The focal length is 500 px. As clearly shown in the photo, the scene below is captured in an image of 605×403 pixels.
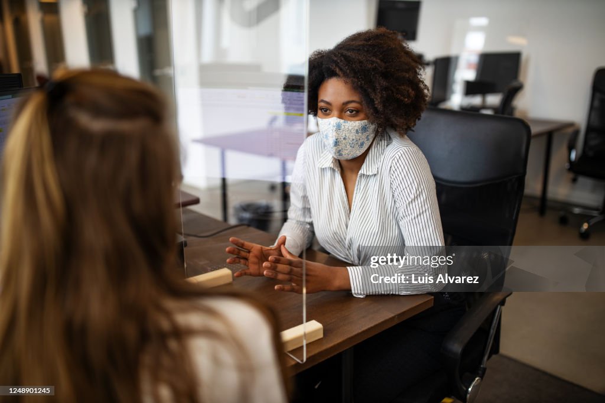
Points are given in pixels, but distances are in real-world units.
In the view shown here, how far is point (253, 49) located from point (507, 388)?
9.13ft

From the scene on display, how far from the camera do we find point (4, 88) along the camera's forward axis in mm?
1394

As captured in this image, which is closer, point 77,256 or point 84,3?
point 77,256

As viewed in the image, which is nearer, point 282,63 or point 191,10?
point 282,63

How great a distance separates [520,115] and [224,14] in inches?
102

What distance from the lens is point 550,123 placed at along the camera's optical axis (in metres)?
3.92

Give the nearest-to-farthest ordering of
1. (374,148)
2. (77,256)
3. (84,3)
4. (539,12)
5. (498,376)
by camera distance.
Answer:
(77,256) < (374,148) < (498,376) < (539,12) < (84,3)

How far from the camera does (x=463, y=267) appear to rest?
1459 mm

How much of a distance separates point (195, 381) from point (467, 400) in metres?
0.83

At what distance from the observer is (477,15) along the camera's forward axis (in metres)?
4.40

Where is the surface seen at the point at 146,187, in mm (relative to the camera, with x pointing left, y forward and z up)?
(175, 558, 16)

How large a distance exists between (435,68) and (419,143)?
2.82 meters

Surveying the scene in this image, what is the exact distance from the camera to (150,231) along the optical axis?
0.57 m

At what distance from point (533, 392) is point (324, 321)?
1.26 m

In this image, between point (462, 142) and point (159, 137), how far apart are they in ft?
3.84

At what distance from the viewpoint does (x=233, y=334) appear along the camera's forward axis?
0.61 meters

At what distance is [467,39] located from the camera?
4473mm

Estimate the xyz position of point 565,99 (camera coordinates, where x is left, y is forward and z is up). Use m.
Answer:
(-2.14, 4.04, 0.83)

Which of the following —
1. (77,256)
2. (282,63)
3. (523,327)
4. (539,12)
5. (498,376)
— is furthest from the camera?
(539,12)

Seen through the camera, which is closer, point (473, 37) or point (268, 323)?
point (268, 323)

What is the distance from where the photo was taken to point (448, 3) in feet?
15.0

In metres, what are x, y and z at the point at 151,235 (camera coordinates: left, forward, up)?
(0.17, 0.57, -0.04)

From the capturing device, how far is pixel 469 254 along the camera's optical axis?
1498 millimetres
